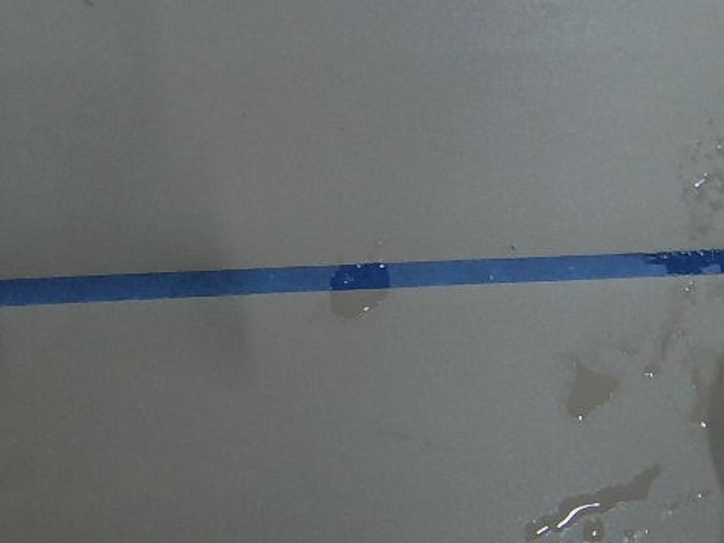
Camera distance of the spot at pixel [450, 288] (cm)? Leave out the unit.
28.3
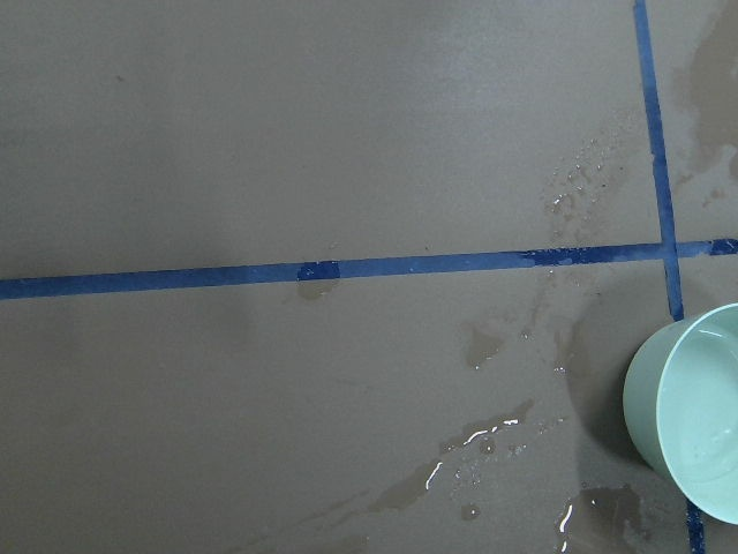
Camera distance of the spot at pixel [600, 137] (cm)? Leave out the unit.
33.3
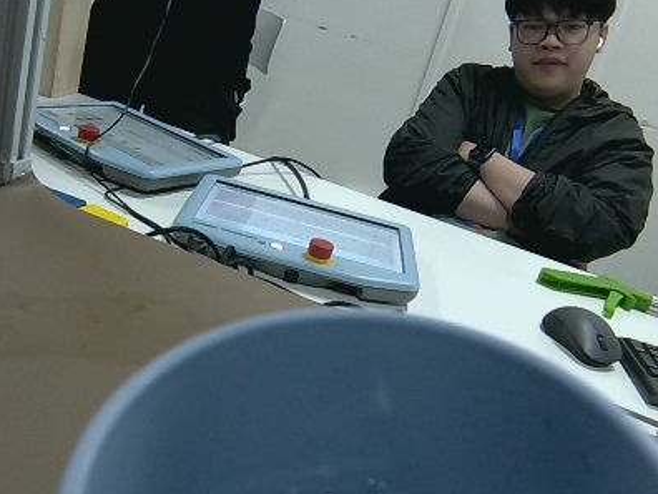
Camera distance of the spot at pixel [137, 270] (cm)? Leave out the unit.
57.5
